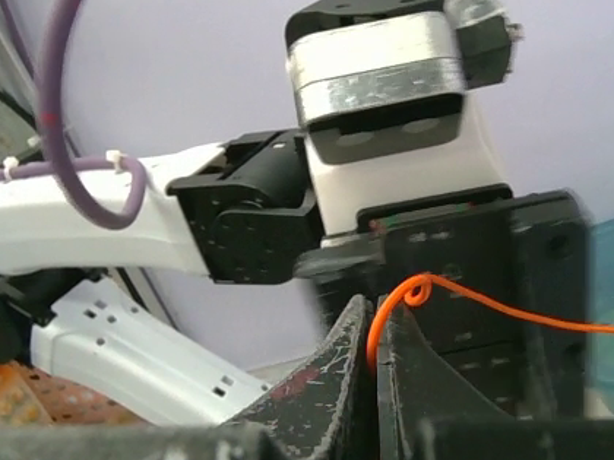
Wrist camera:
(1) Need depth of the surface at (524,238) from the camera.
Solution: That's 16.9 centimetres.
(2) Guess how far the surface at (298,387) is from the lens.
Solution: 9.2 centimetres, roughly.
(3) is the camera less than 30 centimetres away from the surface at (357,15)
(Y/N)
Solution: Y
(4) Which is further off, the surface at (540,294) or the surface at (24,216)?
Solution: The surface at (24,216), it's more distant.
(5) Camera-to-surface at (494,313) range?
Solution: Estimated at 18.1 centimetres.
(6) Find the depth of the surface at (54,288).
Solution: Somewhere near 44.9 centimetres.
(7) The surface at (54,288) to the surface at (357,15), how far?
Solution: Around 34.9 centimetres.
